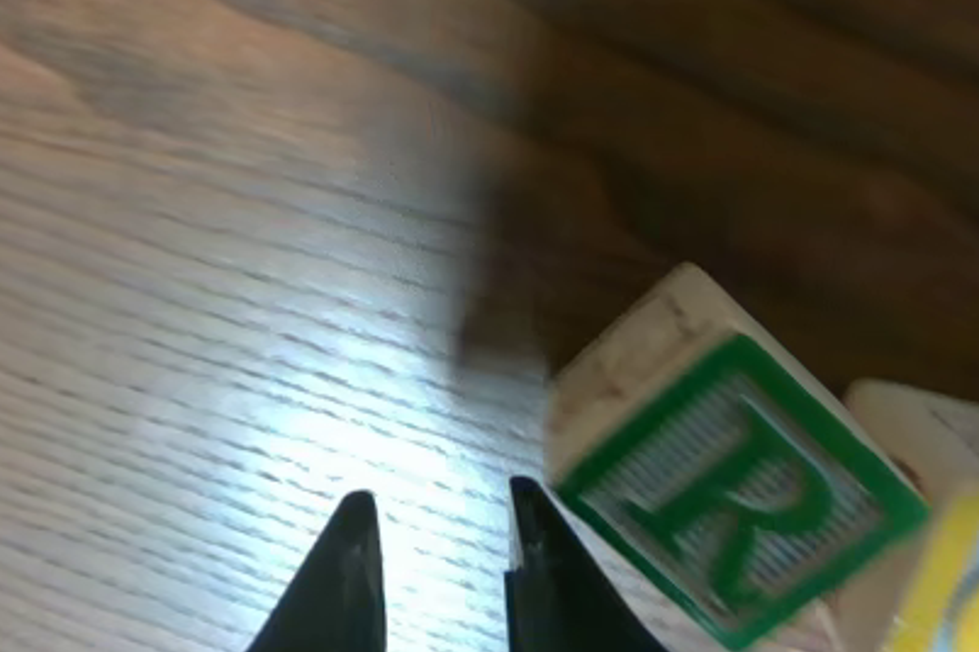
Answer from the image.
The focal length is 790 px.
(1) Give me the range from the camera to the green block. I need it in cm. Roughly is fine. Tell me briefly.
Solution: About 8 cm from the camera.
(2) Edge to edge, how wide is the green block? I need it in cm. Roughly is fine. Tell me briefly.
Solution: 3 cm
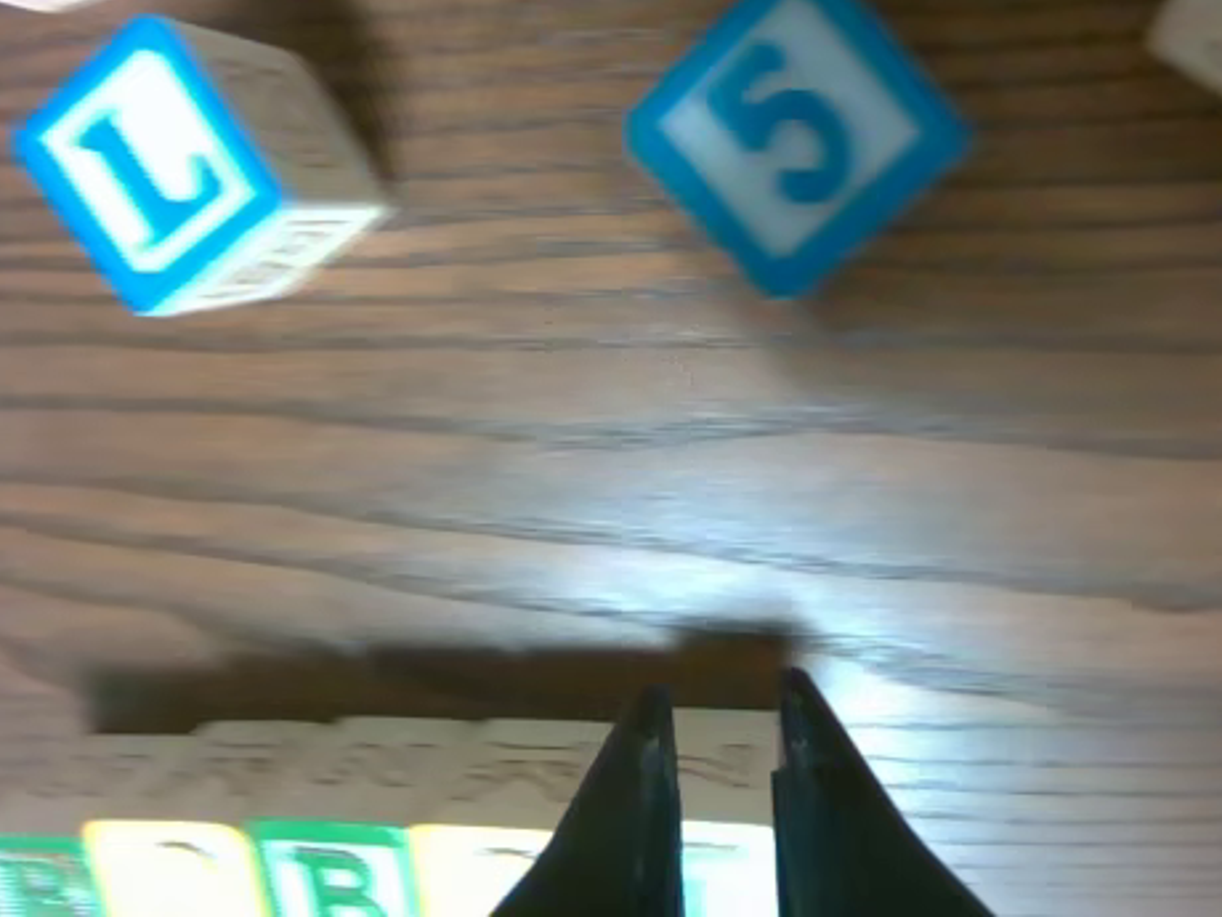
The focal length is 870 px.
(3) Give me the range from the camera to the blue cube at (189, 155). I need it in cm. Roughly is fine. Tell me briefly.
Solution: About 12 cm from the camera.
(4) Edge to edge, how wide is the blue cube at (189, 155)? I need it in cm. Roughly is fine. Tell me briefly.
Solution: 4 cm
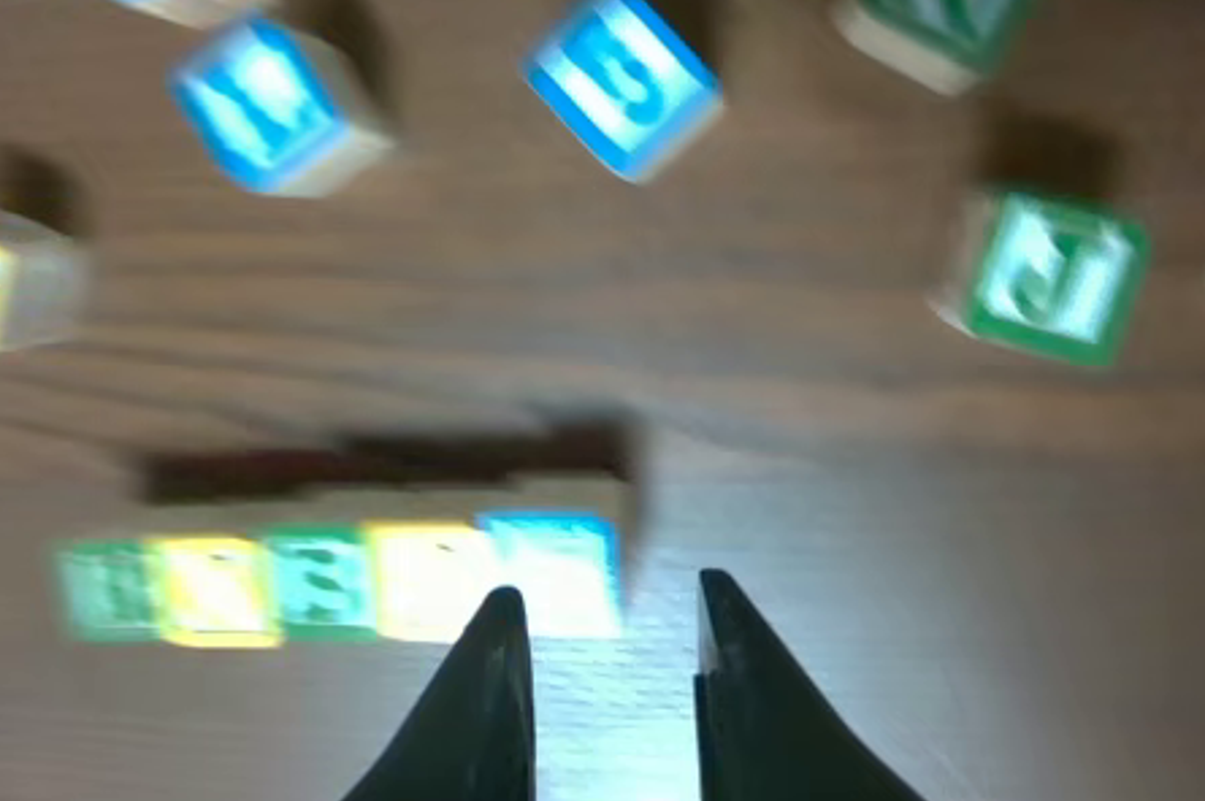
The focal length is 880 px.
(5) Give me the range from the camera to the small green-faced wooden cube at (932, 9). I need it in cm. Roughly is fine. Tell me briefly.
Solution: About 18 cm from the camera.
